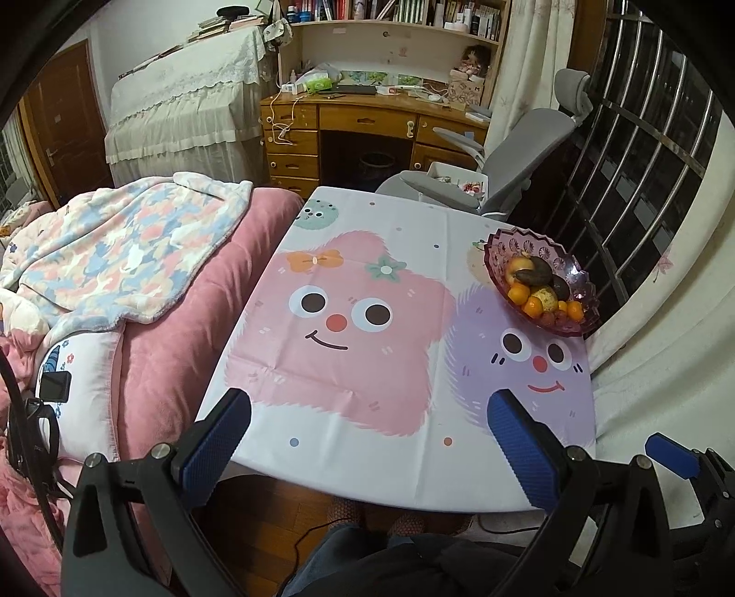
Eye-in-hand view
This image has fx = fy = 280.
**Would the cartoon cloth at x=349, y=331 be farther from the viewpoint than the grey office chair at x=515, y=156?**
no

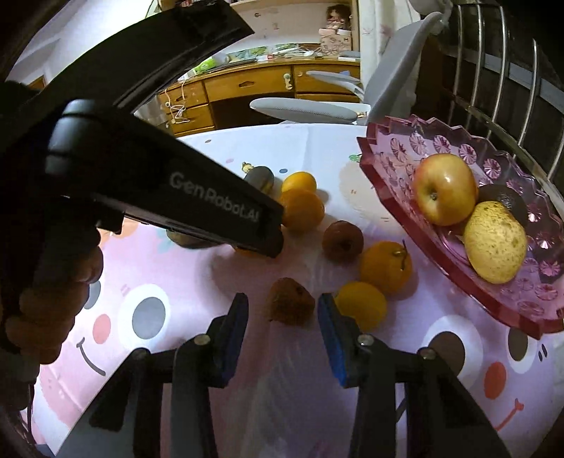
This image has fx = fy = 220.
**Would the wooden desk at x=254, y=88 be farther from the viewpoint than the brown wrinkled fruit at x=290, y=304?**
yes

